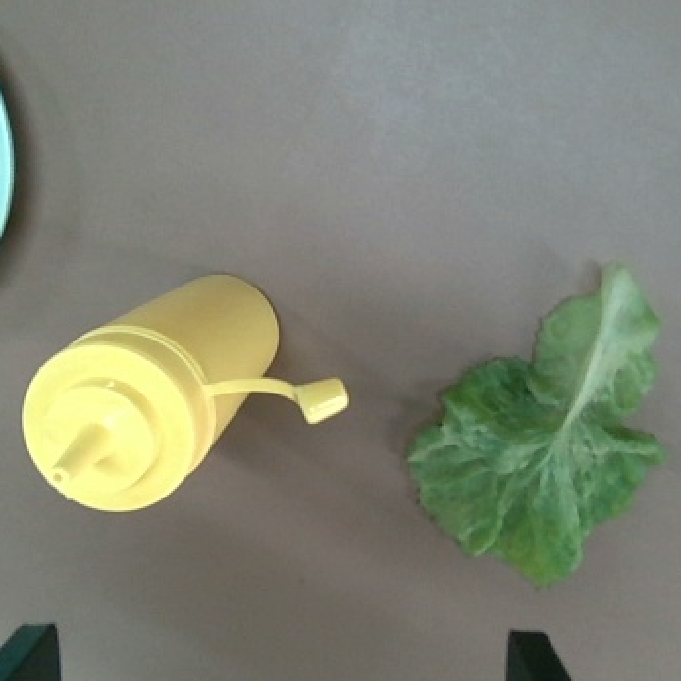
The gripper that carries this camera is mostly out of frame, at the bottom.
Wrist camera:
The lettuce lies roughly 25.6 centimetres from the fingertips.
